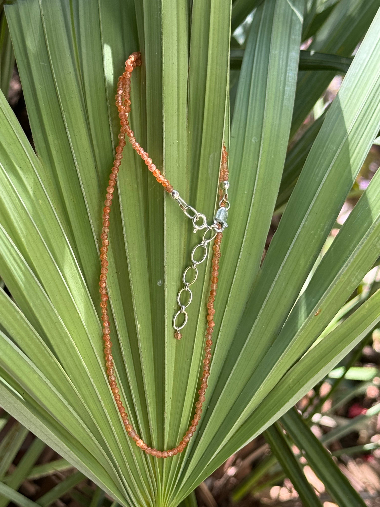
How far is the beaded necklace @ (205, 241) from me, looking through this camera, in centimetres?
The distance from the camera to the beaded necklace @ (205, 241) is 23.4 cm.
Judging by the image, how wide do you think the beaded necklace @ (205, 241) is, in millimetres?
The beaded necklace @ (205, 241) is roughly 47 mm across.
